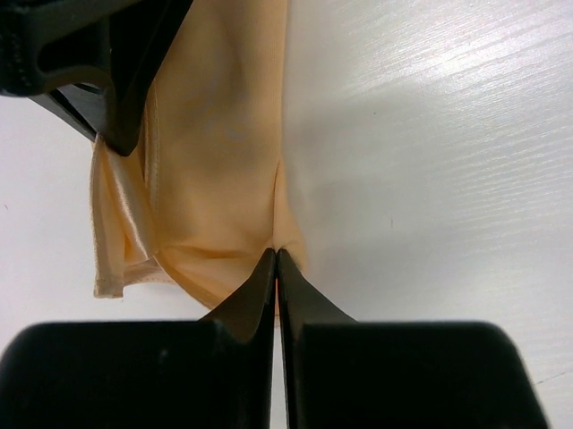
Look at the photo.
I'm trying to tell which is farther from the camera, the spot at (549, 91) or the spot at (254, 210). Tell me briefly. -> The spot at (254, 210) sits farther back.
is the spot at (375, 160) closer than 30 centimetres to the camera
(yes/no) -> Yes.
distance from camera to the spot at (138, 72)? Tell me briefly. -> It's 13.4 centimetres away.
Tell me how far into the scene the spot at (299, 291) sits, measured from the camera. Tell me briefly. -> Looks like 10.0 centimetres.
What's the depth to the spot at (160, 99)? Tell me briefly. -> Close to 16.3 centimetres.
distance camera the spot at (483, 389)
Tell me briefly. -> It's 3.0 centimetres away.
